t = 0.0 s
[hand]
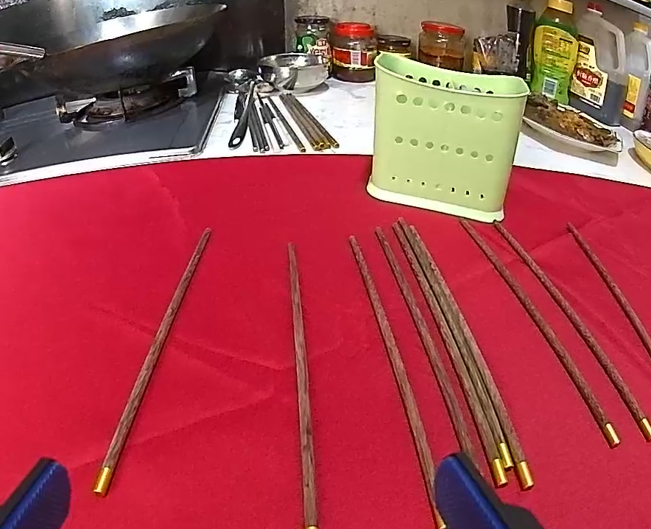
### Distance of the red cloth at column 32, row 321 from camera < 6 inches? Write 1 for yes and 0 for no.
0

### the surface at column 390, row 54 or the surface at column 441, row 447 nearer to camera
Closer: the surface at column 441, row 447

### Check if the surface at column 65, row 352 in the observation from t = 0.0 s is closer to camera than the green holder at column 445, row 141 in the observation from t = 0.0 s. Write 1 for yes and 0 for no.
1

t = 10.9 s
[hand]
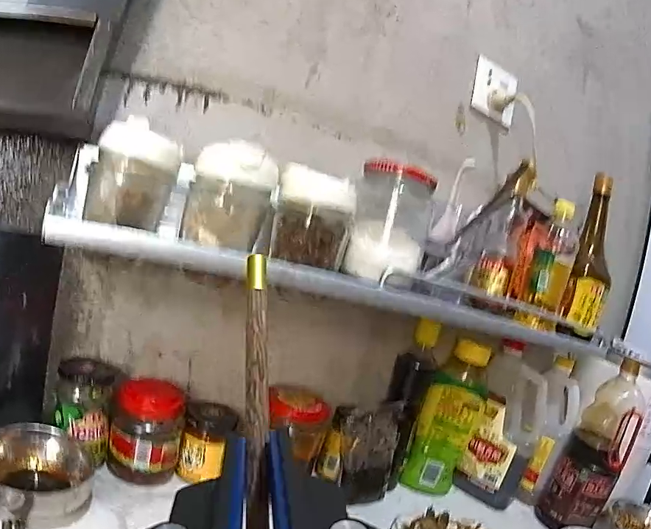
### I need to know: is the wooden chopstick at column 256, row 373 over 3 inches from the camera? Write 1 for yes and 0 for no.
1

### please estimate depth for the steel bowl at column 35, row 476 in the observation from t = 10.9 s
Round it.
It's about 14 inches away.

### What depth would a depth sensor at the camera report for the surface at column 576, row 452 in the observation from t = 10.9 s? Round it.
That's 23 inches.

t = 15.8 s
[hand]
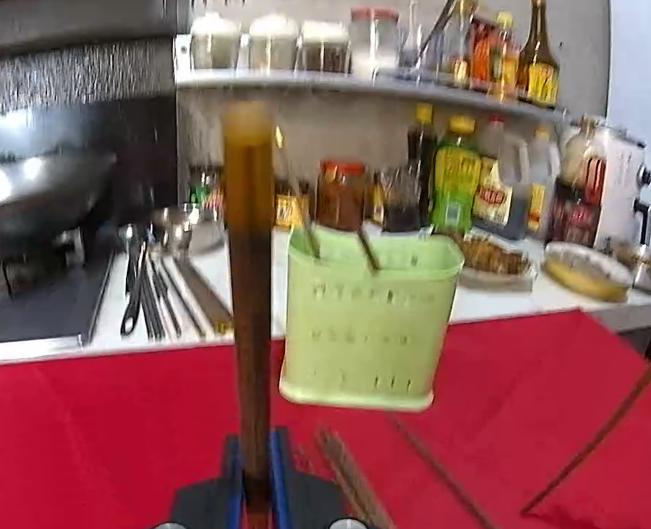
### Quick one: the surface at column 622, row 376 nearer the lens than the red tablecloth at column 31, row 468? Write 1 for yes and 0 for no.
0

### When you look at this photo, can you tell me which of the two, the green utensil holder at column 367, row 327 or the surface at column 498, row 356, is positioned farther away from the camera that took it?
My answer is the surface at column 498, row 356.

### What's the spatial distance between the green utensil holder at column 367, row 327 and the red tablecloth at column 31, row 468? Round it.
My estimate is 11 inches.

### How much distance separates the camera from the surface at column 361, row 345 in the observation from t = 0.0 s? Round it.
Close to 12 inches.

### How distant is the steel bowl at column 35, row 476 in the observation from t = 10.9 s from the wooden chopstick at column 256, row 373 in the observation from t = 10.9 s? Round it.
~15 inches

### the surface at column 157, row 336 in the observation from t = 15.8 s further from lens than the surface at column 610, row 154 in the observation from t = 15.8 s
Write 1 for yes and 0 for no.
0

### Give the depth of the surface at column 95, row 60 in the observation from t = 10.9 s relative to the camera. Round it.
Around 15 inches.

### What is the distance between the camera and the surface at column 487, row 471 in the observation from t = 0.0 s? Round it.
Depth: 9 inches.

